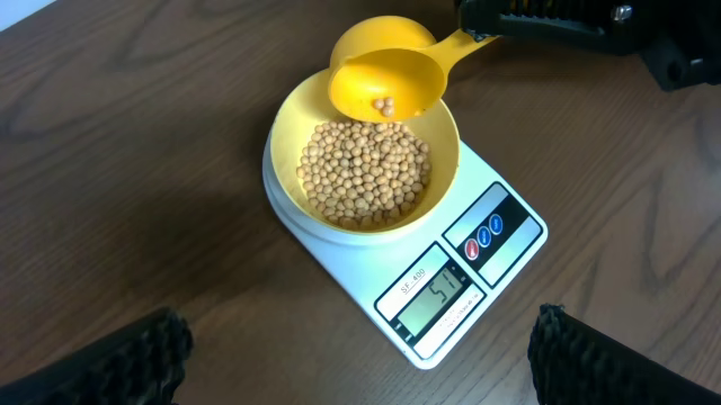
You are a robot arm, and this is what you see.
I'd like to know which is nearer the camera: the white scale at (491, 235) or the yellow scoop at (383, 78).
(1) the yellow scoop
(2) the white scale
1
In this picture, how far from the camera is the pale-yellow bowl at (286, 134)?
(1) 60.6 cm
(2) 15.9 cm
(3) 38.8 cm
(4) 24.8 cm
4
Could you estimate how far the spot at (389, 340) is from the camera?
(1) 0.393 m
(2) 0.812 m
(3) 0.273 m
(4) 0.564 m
3
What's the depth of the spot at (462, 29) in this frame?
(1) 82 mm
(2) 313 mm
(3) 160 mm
3
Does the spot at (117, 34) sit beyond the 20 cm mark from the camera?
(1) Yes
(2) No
1
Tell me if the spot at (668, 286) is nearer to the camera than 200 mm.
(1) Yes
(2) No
2
